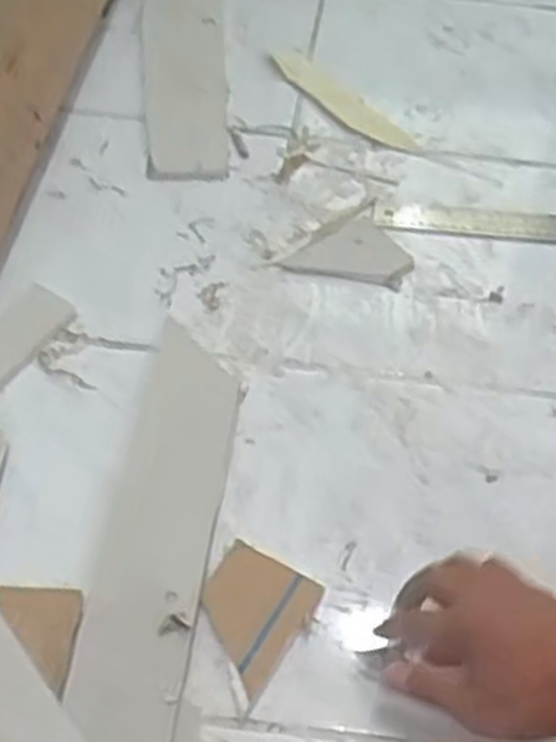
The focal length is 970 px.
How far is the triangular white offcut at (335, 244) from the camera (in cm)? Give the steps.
Endpoints: (276, 265), (374, 201)
Real span ≈ 10.7 cm
Span in pixels = √((374 − 276)² + (265 − 201)²) = 117 px
Distance = focal length × real span / span in pixels = 970 × 10.7 / 117 = 88.7 cm
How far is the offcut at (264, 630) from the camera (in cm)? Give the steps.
Endpoints: (325, 590), (246, 706)
Real span ≈ 9.6 cm
Span in pixels = √((325 − 246)² + (706 − 590)²) = 140 px
Distance = focal length × real span / span in pixels = 970 × 9.6 / 140 = 66.5 cm
